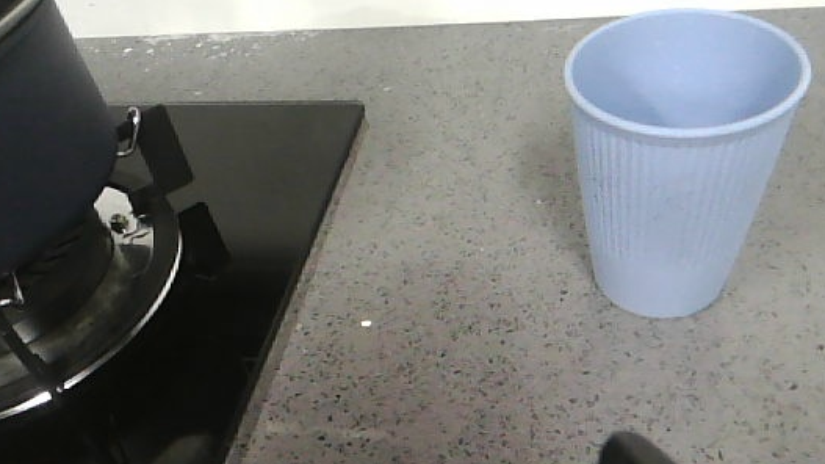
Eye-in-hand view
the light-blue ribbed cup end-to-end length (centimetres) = 12
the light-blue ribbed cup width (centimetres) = 7
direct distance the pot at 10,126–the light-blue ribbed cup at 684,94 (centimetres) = 25
